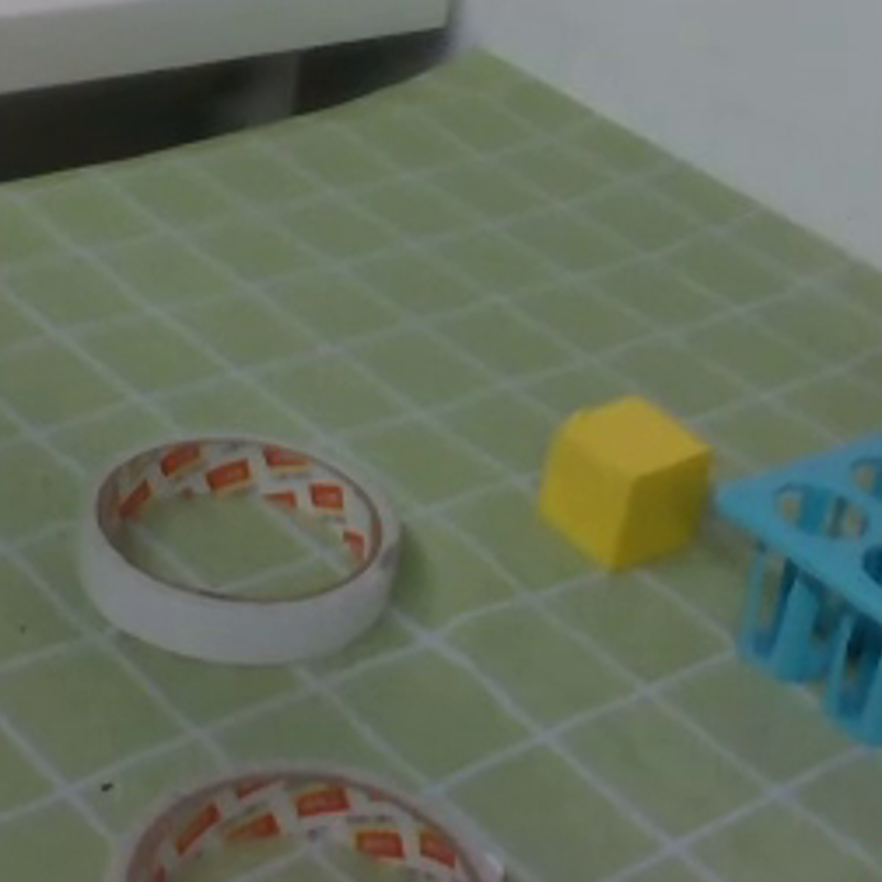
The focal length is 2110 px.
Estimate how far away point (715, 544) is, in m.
0.663
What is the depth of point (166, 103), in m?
0.945
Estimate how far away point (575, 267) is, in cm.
81.6
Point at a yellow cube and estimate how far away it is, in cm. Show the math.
Pixel: (628, 467)
Edge pixels: (561, 431), (690, 534)
Apparent size = sqrt((690 - 561)**2 + (534 - 431)**2) = 165 px
Physical size ~ 5.3 cm
Distance from the camera = focal length * physical size / apparent size = 2110 * 5.3 / 165 = 67.8 cm
